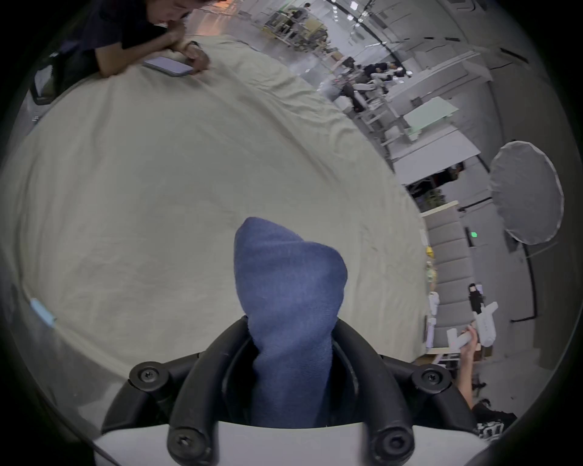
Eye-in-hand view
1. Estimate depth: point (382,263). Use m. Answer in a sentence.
Measured from the camera, point (382,263) is 0.510 meters away.
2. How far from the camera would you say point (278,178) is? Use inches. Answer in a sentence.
In this image, the depth of point (278,178) is roughly 13.4 inches.
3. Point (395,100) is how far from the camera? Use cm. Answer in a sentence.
From where the picture was taken, point (395,100) is about 348.9 centimeters away.
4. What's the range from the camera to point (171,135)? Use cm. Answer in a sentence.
The camera sees point (171,135) at a depth of 22.1 centimeters.
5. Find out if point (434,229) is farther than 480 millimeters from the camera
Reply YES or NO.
YES
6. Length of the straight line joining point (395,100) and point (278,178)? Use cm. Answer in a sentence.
Taking depth into account, point (395,100) and point (278,178) are 584.3 centimeters apart.
